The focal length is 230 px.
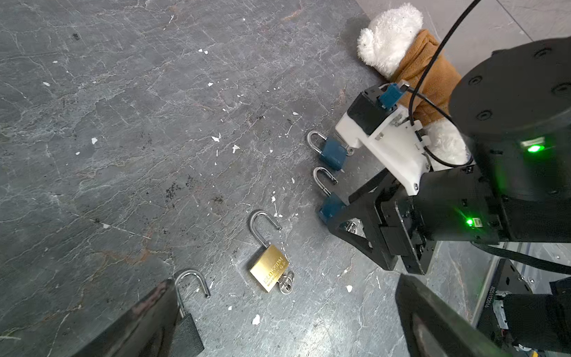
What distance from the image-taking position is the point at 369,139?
0.20m

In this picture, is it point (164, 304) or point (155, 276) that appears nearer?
point (164, 304)

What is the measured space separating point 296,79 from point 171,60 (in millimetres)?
181

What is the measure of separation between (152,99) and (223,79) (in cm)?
9.3

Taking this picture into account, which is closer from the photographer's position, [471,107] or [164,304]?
[164,304]

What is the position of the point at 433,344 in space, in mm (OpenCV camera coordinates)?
(49, 51, 79)

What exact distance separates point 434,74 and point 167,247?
481 millimetres

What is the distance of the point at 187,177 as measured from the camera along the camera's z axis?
0.24 meters

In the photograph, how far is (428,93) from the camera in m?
0.41

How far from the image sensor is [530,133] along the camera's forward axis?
10.0 cm

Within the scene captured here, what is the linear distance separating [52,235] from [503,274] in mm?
589

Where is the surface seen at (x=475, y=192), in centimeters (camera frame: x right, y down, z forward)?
(13.8, 0.9, 16.6)

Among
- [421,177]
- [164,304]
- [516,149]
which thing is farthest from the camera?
[421,177]

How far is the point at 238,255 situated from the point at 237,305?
0.04 meters

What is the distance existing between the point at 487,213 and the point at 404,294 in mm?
122

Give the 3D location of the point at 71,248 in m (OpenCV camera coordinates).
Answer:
(-0.168, 0.050, 0.190)

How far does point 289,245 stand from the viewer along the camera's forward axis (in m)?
0.26

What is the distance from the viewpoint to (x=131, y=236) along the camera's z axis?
0.682 ft

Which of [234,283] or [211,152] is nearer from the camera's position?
[234,283]

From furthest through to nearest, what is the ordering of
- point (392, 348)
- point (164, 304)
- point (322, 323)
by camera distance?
1. point (392, 348)
2. point (322, 323)
3. point (164, 304)

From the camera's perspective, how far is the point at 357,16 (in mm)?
541

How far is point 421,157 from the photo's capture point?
0.20 metres

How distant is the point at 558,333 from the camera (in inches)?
11.54
